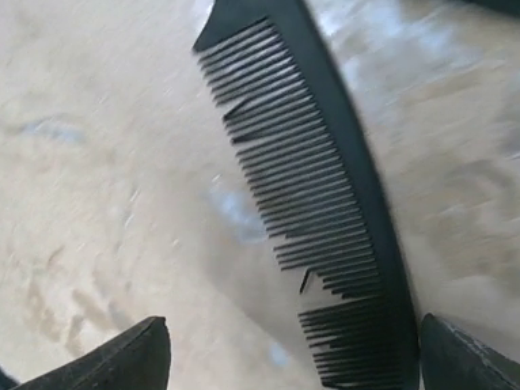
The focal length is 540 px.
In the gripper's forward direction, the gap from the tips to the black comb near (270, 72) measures 44 millimetres.
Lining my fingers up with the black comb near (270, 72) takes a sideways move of 6 millimetres left.
